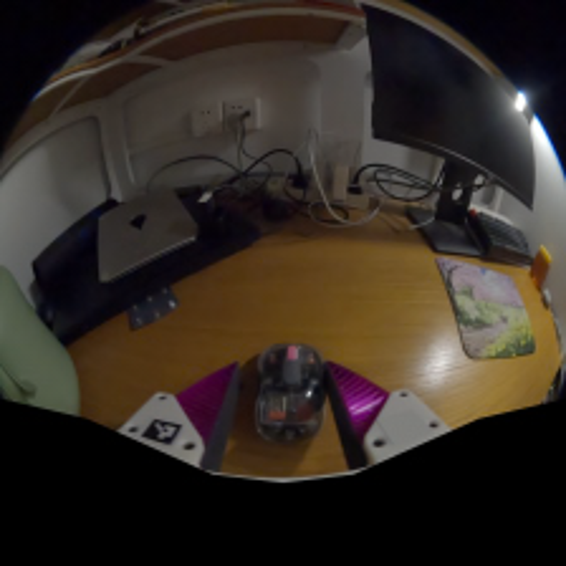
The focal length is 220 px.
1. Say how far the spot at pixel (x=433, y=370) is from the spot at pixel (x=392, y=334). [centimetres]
about 7 cm
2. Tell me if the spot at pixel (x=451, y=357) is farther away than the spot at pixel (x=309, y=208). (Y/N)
N
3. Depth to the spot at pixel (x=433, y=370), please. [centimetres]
about 19 cm
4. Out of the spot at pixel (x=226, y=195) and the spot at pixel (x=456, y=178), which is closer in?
the spot at pixel (x=456, y=178)
